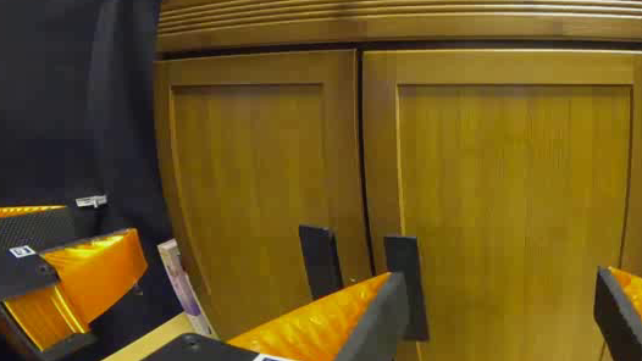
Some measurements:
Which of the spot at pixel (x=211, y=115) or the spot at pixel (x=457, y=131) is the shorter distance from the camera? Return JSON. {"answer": "spot at pixel (x=457, y=131)"}
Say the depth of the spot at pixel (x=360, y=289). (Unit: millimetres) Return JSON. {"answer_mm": 148}
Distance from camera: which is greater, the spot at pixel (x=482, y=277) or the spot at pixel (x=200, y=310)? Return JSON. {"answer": "spot at pixel (x=200, y=310)"}
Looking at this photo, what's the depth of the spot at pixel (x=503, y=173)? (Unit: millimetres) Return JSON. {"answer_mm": 306}
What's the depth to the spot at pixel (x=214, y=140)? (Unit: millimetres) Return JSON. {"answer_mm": 422}
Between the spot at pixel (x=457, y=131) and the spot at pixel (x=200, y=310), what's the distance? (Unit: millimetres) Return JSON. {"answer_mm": 465}
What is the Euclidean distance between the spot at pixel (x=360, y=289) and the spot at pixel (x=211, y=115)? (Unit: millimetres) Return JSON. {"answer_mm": 322}
